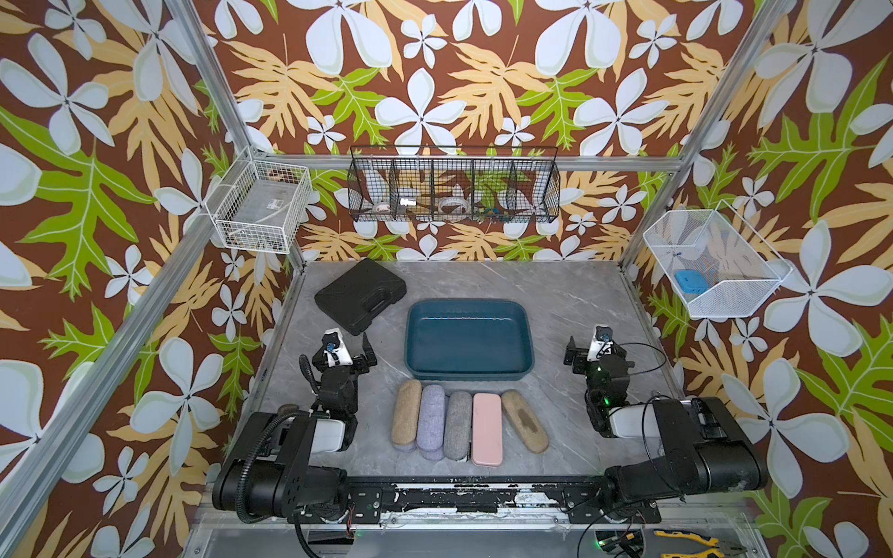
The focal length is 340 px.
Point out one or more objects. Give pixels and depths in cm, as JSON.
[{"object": "tan fabric glasses case", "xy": [408, 403], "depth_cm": 83.8}, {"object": "pink hard glasses case", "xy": [487, 407], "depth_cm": 83.5}, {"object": "lilac fabric glasses case", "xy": [430, 428], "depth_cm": 79.8}, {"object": "grey fabric glasses case", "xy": [458, 424], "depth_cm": 80.6}, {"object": "teal plastic storage box", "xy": [493, 342], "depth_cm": 102.3}, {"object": "black plastic tool case", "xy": [351, 300], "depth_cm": 105.8}]
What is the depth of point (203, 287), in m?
0.769
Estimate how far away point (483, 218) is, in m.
0.958
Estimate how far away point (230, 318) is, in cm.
87.5
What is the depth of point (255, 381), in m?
0.995
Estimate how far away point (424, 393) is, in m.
0.859
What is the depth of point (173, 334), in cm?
68.1
